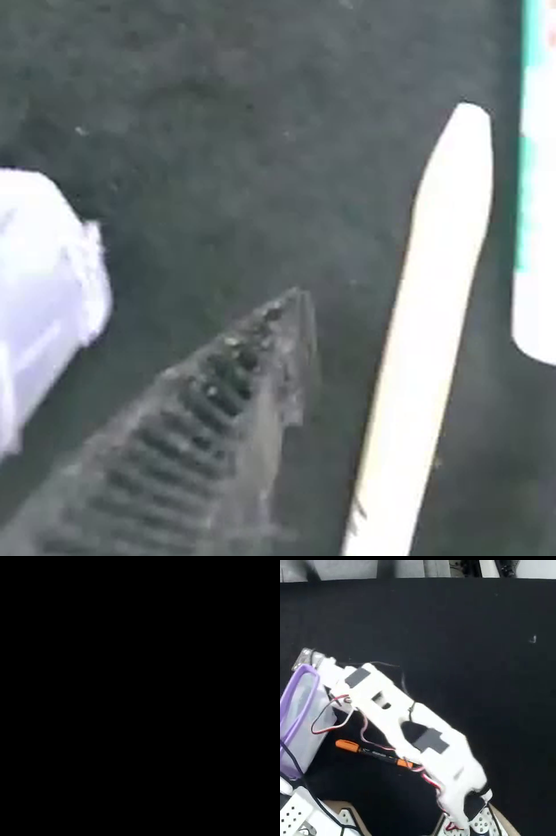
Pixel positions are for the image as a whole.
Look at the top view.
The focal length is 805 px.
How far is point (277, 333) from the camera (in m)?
0.121
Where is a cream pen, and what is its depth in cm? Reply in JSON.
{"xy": [414, 383], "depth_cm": 15.1}
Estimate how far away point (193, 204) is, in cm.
15.5
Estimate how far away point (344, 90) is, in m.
0.157
